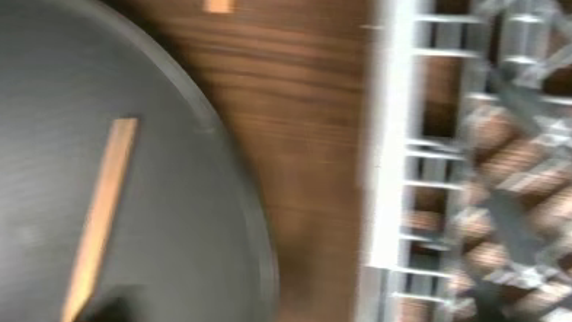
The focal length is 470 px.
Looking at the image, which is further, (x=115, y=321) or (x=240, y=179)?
(x=240, y=179)

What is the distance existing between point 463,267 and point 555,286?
0.051 meters

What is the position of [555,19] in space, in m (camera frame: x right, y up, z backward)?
(0.125, 0.065, -0.211)

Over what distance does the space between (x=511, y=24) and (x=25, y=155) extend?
0.304 metres

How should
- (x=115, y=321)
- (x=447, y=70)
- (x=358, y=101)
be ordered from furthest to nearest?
(x=358, y=101)
(x=447, y=70)
(x=115, y=321)

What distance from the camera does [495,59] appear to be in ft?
0.735

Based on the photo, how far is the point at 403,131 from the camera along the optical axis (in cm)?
15.7

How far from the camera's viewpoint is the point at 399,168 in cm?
16.1

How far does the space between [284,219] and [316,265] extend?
1.41 inches

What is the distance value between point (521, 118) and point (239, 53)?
154mm

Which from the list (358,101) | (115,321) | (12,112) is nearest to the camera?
(115,321)

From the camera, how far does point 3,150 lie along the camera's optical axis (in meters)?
0.322

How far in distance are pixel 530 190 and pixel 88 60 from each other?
0.869ft

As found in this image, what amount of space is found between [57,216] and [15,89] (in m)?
0.088

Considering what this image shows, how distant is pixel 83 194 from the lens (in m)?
0.318

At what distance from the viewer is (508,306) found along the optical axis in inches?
10.69

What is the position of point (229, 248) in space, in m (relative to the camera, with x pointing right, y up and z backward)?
(-0.035, -0.055, -0.303)

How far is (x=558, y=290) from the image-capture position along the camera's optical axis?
260mm

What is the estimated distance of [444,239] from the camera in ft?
0.854

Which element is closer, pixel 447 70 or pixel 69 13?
pixel 447 70

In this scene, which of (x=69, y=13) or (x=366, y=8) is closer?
(x=366, y=8)

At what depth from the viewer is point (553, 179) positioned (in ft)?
0.802

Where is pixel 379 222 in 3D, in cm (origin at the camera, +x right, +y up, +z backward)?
(3.3, -2.1, -16.7)
